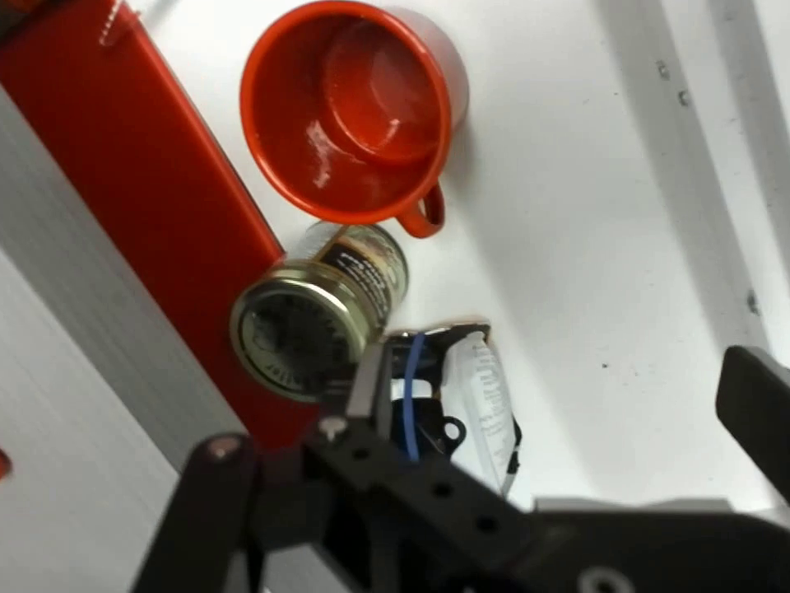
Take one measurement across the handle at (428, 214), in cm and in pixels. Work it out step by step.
Real size ≈ 2.7 cm
Opposite edges: (406, 232), (444, 202)
Apparent size = √((444 - 406)² + (232 - 202)²) = 48 px
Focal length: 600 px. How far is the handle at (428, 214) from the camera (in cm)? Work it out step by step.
Depth = focal length × real size / apparent size = 600 × 2.7 / 48 = 33.8 cm
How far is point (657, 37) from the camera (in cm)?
27.0
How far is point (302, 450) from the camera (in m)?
0.113
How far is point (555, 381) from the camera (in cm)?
37.8
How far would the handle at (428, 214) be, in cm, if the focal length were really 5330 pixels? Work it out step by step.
Depth = focal length × real size / apparent size = 5330 × 2.7 / 48 = 299.8 cm
